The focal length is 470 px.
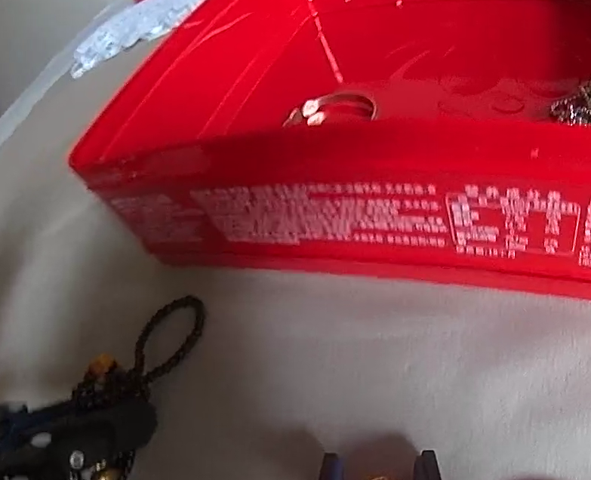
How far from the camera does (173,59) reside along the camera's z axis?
0.21 metres

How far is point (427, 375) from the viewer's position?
0.420 feet

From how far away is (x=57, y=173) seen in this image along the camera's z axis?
0.34m

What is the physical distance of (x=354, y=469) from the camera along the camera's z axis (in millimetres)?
120

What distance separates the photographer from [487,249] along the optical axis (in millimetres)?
122

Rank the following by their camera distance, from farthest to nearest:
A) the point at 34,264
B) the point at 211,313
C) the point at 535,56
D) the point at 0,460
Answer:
the point at 34,264 → the point at 535,56 → the point at 211,313 → the point at 0,460

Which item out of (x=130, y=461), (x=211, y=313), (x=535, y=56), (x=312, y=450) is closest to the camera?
(x=312, y=450)

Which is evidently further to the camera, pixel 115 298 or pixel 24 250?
pixel 24 250

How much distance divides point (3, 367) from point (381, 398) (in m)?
0.22

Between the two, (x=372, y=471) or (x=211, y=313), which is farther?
(x=211, y=313)

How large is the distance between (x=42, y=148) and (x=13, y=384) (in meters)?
0.27

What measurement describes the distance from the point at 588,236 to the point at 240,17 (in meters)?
0.23

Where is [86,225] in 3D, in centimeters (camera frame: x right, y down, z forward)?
(-12.7, -1.5, 26.4)

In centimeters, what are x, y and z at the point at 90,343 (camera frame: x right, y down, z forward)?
(-9.8, 4.3, 20.0)

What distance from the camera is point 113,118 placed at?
0.18 m

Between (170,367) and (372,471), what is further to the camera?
(170,367)

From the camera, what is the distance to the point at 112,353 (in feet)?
0.62

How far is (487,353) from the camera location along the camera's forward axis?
12.5 cm

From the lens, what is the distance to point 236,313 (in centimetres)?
17.2

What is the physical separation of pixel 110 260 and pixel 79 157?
7.4 cm

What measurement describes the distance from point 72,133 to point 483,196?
0.38 m

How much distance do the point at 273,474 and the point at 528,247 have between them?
100 millimetres

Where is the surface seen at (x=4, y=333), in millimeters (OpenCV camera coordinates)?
(-184, 45, 245)
